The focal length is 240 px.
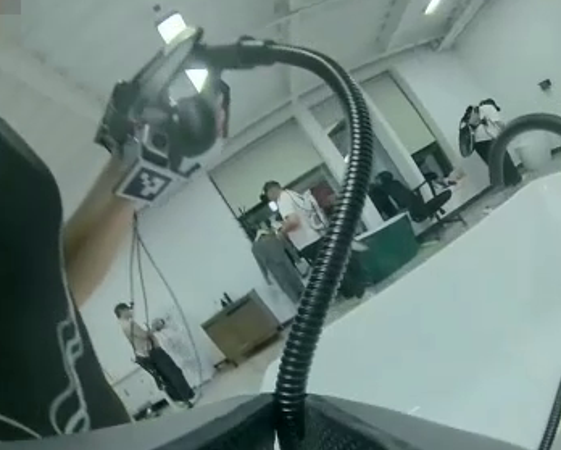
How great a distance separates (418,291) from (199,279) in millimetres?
3008

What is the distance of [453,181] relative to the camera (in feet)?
10.303

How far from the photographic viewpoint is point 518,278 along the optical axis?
2.052 ft

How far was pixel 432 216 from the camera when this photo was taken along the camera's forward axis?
9.336 ft

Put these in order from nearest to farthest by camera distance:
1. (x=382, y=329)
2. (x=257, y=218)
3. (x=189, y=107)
(x=189, y=107) → (x=382, y=329) → (x=257, y=218)

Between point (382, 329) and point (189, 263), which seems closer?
point (382, 329)

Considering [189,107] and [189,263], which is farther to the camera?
[189,263]

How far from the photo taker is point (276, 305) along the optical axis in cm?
315.6

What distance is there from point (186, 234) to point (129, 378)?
2.215m

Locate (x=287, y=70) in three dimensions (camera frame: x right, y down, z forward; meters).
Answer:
(0.065, -1.820, 2.722)

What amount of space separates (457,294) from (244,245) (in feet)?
9.157

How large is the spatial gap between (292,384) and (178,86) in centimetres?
28.6

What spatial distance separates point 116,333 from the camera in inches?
118.35

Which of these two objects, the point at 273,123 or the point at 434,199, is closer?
the point at 434,199

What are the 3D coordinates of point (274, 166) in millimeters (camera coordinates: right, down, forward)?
(-80, -800, 3388)

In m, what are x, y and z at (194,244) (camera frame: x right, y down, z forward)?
(-1.185, 0.242, 3.270)

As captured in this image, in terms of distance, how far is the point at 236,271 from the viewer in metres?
3.224

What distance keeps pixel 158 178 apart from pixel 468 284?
0.929 m

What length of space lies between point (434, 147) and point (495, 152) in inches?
149.84

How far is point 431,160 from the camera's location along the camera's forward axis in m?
3.335

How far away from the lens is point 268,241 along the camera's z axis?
2841 millimetres

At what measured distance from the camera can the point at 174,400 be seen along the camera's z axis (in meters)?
2.493

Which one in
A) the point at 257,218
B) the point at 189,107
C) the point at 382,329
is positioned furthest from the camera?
the point at 257,218
